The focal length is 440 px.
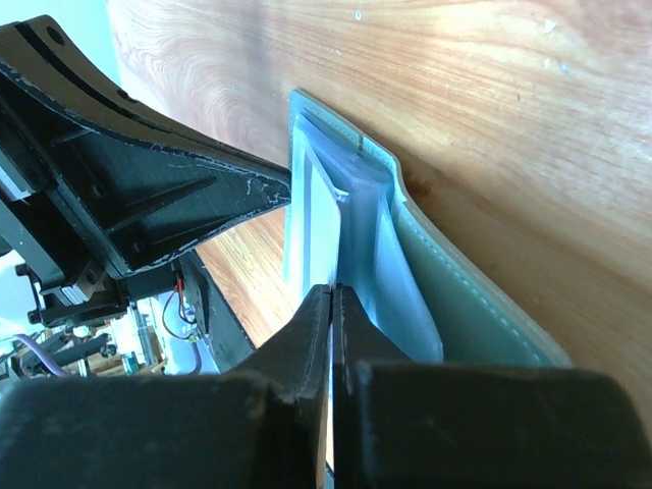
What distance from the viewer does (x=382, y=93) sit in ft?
0.459

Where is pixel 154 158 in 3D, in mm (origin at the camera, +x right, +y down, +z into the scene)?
(-68, -34, 174)

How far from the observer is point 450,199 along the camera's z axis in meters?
0.126

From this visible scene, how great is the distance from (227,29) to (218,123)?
68mm

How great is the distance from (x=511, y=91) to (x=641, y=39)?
0.091 ft

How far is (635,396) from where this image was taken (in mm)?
94

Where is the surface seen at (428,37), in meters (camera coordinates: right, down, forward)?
(0.028, -0.056, 0.118)

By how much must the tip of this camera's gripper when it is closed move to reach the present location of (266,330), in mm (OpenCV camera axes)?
(-38, 44, 164)

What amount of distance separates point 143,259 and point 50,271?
35 mm

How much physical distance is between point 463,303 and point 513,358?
1.7 centimetres

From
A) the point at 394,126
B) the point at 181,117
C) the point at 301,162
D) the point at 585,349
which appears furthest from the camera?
the point at 181,117

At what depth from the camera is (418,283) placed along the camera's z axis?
12.1cm

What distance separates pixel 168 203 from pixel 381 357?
0.131 metres

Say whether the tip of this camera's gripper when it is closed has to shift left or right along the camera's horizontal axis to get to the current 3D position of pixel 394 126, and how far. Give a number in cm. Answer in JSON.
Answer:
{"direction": "right", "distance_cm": 2.6}

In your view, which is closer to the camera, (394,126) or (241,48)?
(394,126)

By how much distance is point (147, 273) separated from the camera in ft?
1.551

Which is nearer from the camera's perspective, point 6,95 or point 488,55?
point 488,55

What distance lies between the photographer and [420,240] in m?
0.119

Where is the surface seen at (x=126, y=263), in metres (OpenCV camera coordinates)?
(-0.085, 0.008, 0.186)

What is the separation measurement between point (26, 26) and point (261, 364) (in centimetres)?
15.9

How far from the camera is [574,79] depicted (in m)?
0.088

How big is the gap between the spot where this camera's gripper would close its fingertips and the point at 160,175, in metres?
0.083

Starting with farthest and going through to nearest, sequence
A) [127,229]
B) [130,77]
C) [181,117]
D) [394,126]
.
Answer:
[130,77] → [181,117] → [127,229] → [394,126]

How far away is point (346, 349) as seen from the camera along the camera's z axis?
0.286 feet

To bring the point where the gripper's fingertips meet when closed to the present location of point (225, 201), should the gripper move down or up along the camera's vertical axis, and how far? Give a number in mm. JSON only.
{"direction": "up", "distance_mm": 36}

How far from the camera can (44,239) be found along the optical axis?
0.167 m
